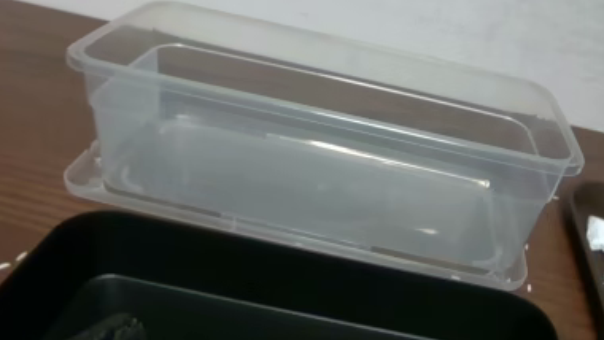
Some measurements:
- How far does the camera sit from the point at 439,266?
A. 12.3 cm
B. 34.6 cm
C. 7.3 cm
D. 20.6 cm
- B. 34.6 cm
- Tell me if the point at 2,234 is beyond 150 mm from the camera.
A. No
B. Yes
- B. Yes
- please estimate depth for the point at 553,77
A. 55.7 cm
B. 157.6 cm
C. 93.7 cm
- A. 55.7 cm
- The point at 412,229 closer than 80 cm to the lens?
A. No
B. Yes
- B. Yes
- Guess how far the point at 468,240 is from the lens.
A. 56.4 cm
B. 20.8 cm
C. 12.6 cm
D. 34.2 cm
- D. 34.2 cm
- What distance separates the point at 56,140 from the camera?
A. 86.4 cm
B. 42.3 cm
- B. 42.3 cm
